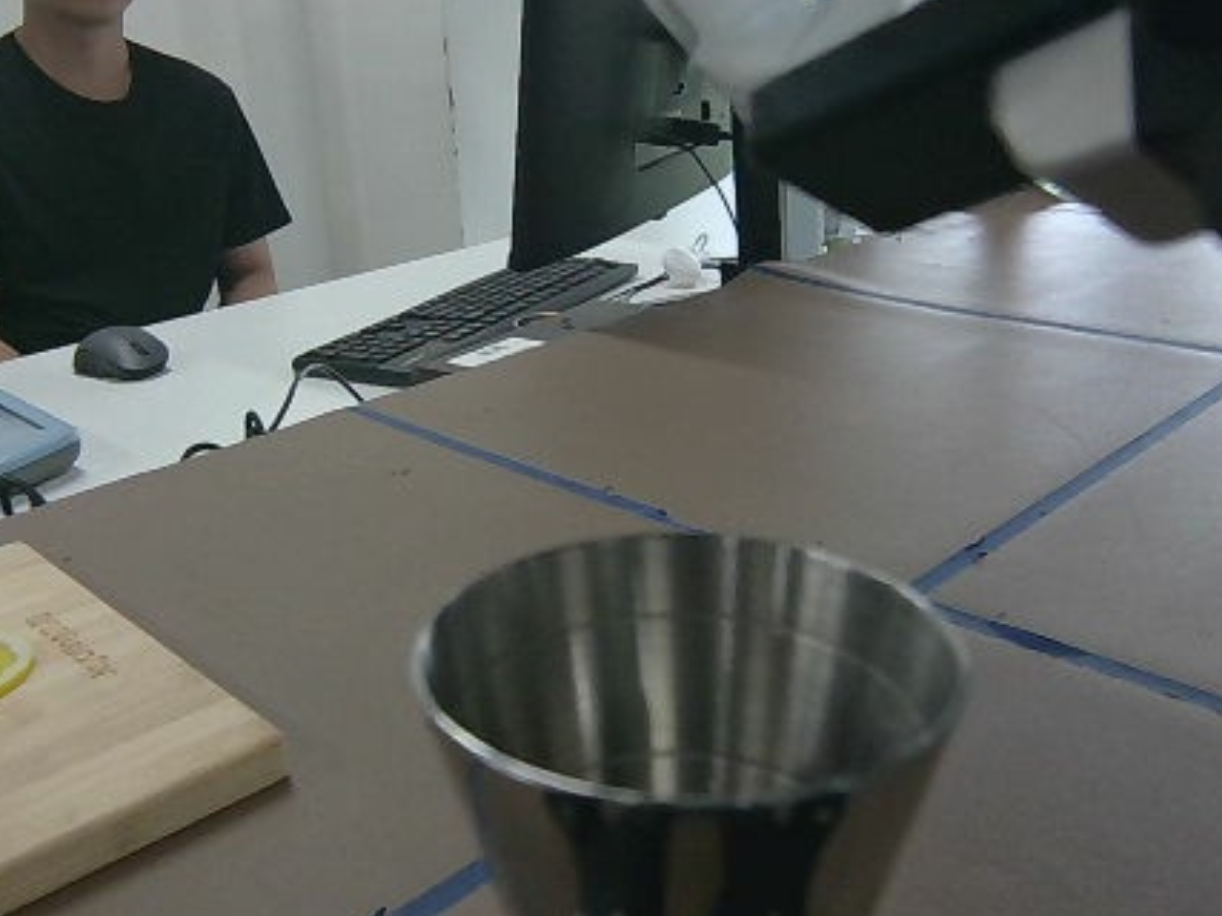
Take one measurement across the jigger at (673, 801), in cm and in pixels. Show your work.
True span ≈ 7.0 cm
Edge pixels: (467, 801), (917, 801)
Span in pixels = 917 - 467 = 450 px
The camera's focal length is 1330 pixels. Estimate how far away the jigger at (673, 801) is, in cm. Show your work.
Distance = focal length × true span / span in pixels = 1330 × 7.0 / 450 = 20.7 cm
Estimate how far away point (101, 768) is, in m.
0.433
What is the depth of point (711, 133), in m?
1.213
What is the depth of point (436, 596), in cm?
57.5
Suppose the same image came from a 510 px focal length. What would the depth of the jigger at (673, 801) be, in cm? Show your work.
Distance = focal length × true span / span in pixels = 510 × 7.0 / 450 = 7.9 cm
